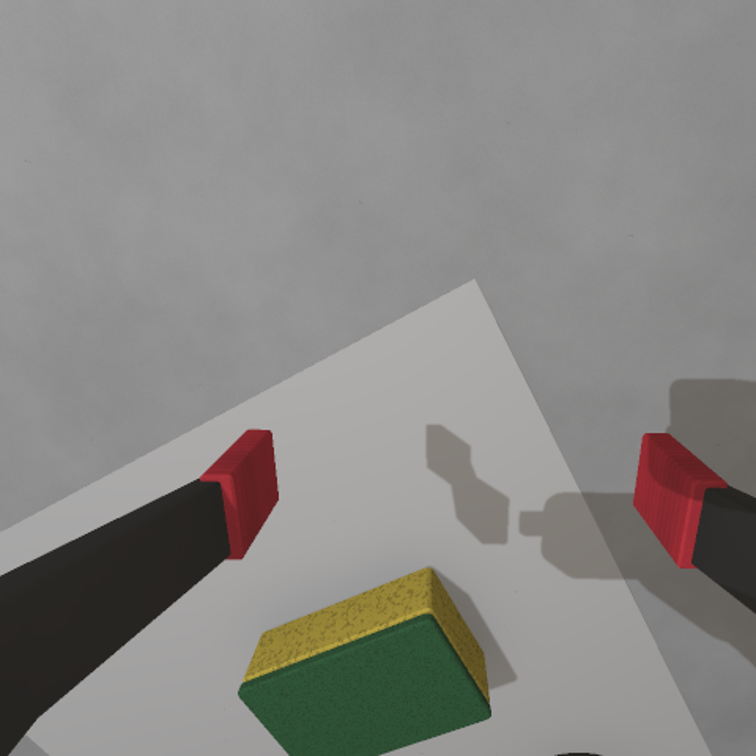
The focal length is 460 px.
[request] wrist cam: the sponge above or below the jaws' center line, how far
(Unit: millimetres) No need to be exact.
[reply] 146 mm down
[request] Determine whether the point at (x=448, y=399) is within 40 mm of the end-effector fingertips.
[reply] no
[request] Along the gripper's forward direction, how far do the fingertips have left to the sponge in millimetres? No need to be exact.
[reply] 60 mm
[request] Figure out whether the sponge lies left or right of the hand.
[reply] left
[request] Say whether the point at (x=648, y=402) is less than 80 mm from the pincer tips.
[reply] no
